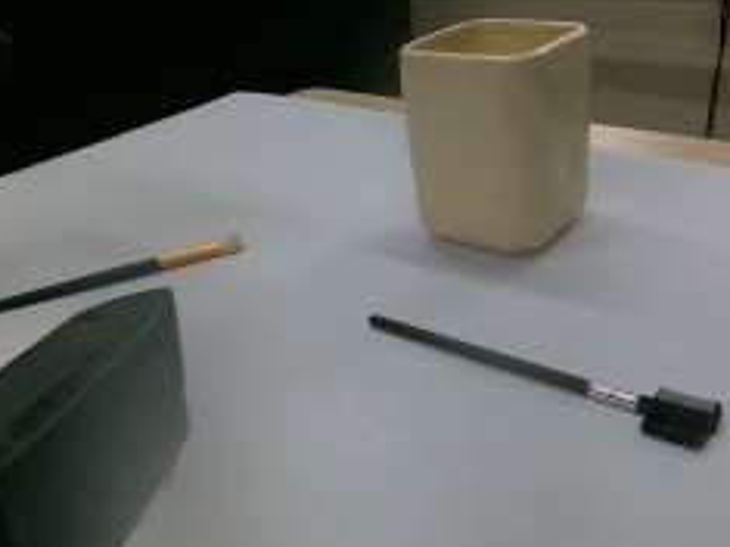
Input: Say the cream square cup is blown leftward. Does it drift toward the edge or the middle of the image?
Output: the middle
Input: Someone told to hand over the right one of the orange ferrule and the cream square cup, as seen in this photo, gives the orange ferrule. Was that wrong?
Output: yes
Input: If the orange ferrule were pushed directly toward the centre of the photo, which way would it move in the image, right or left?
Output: right
